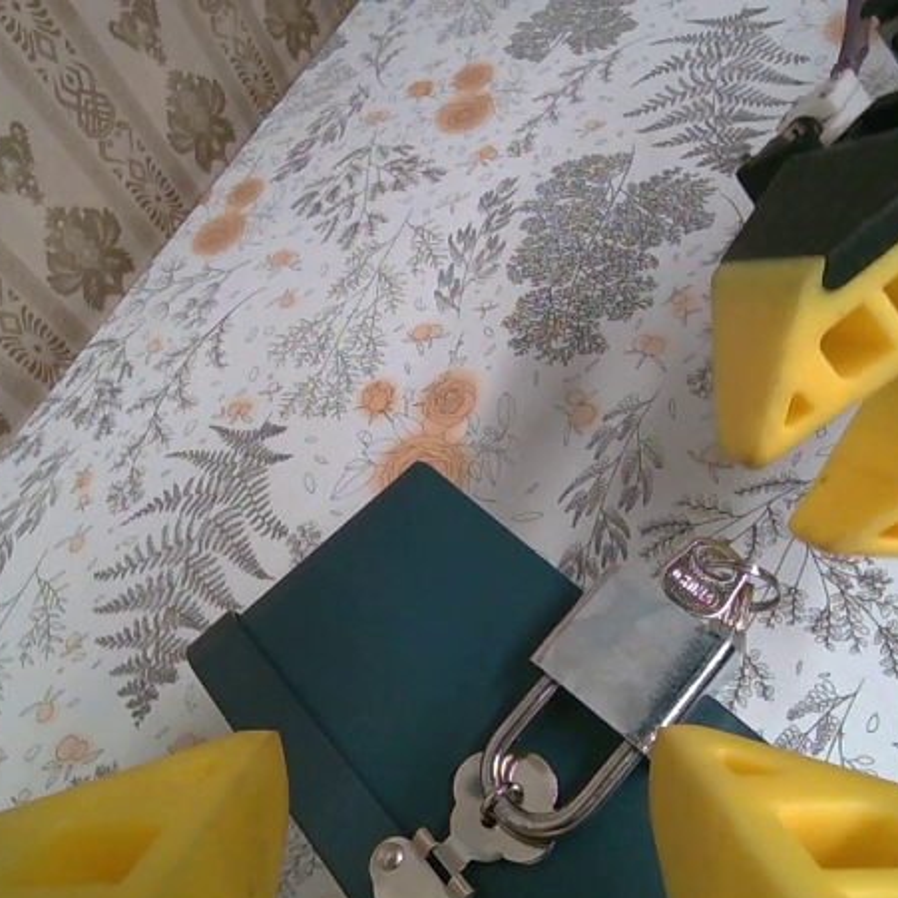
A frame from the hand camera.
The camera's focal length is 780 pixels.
Tell me whether the key at (x=707, y=588) is left or right of the dark blue box at (x=389, y=640) in the image. Right.
If a person nudged the small padlock at (x=650, y=668) into line with the gripper, toward which side of the image would they nudge it? Left.
